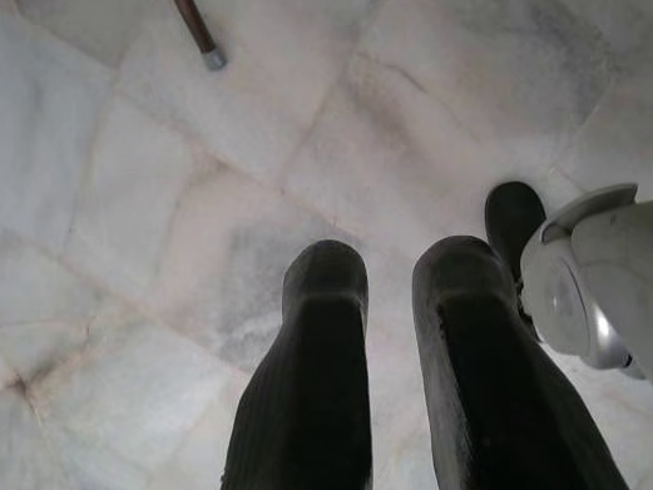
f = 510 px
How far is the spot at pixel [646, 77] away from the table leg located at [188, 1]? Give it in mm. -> That's roughly 506 millimeters.
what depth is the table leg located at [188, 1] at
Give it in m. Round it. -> Roughly 0.56 meters from the viewpoint.
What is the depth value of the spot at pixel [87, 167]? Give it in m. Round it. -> I'd estimate 0.69 meters.
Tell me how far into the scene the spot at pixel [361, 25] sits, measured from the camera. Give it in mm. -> Roughly 585 millimeters.
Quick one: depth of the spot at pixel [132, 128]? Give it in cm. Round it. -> Close to 67 centimeters.
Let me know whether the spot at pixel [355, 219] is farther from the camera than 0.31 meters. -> Yes.
